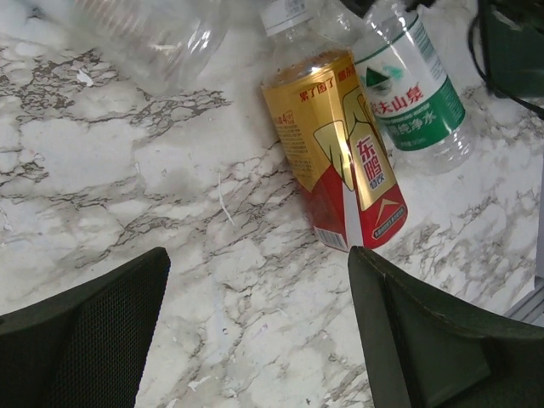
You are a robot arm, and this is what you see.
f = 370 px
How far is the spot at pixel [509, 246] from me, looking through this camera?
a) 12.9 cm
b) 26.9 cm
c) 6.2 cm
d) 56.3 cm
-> d
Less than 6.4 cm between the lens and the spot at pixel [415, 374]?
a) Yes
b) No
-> b
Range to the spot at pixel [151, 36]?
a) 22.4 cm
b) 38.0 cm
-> a
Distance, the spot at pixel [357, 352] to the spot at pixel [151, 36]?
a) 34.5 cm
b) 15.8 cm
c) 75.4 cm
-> a
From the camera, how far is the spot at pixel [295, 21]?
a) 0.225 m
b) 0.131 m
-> a
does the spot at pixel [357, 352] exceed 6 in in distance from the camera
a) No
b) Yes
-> b
